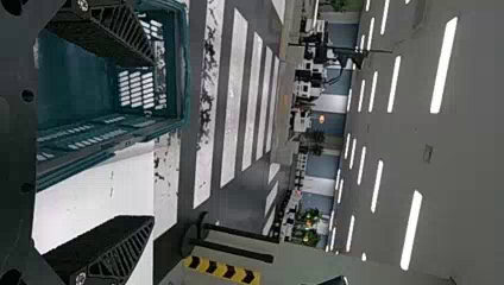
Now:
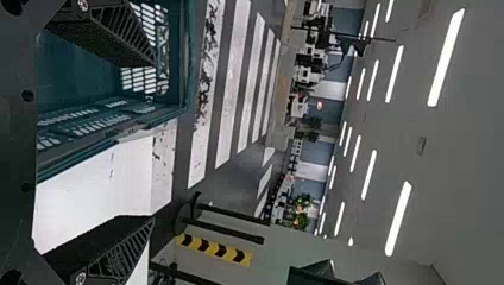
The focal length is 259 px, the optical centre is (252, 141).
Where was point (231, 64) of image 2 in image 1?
[231, 83]
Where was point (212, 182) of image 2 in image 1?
[217, 201]
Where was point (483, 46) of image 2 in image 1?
[480, 51]
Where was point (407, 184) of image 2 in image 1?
[417, 194]
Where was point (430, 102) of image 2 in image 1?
[433, 109]
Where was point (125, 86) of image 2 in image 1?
[123, 102]
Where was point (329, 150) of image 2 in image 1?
[335, 163]
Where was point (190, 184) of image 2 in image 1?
[196, 204]
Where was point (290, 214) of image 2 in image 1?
[299, 231]
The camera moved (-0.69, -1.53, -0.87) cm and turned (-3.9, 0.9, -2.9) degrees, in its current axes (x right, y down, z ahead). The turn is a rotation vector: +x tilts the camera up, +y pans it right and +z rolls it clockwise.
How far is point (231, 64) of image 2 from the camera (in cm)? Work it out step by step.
In image 1: (231, 83)
Lens distortion: small
Without the rotation = (231, 83) rotated by (3.9, -0.9, 2.9) degrees = (230, 63)
Disparity in x = 230 - 231 = -1 px, too small to triangulate
Depth by eye ≈ 319.4 cm
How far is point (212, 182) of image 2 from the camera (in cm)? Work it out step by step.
In image 1: (217, 201)
Lens distortion: small
Without the rotation = (217, 201) rotated by (3.9, -0.9, 2.9) degrees = (211, 181)
Disparity in x = 211 - 212 = -1 px, too small to triangulate
Depth by eye ≈ 337.8 cm
